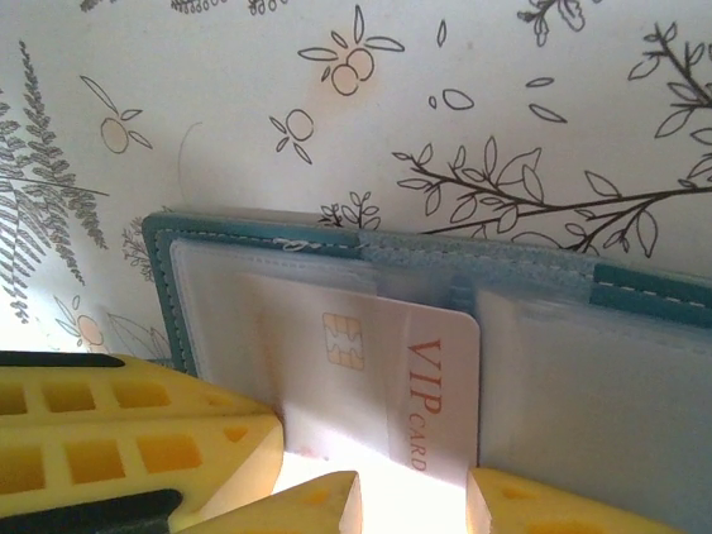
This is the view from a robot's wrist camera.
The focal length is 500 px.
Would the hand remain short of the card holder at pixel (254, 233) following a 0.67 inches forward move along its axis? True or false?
True.

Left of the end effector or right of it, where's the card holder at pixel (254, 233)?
Left.

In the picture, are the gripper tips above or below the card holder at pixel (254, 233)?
Below.

